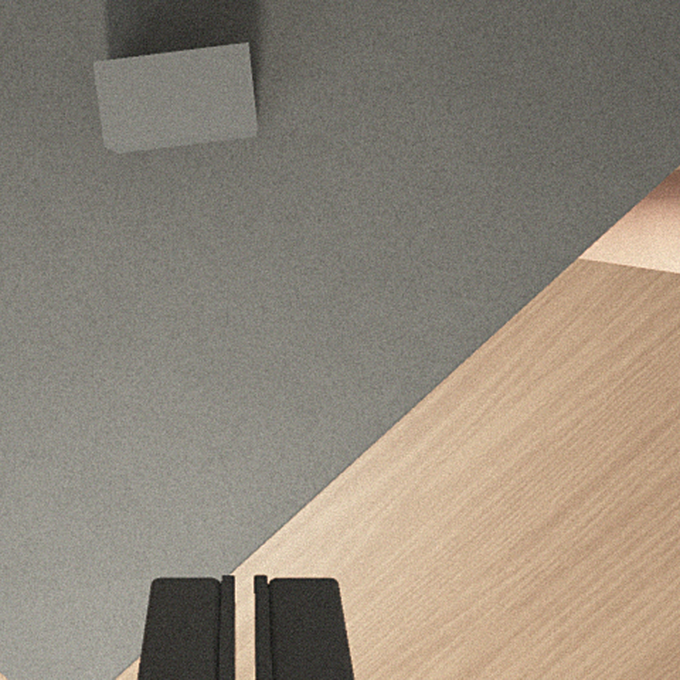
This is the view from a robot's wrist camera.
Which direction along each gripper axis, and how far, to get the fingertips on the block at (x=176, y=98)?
left 1.1 inches, up 2.2 inches, forward 10.0 inches

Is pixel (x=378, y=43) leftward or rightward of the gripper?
right

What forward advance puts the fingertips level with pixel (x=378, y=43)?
approx. 11.9 inches

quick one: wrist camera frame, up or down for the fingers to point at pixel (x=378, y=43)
up

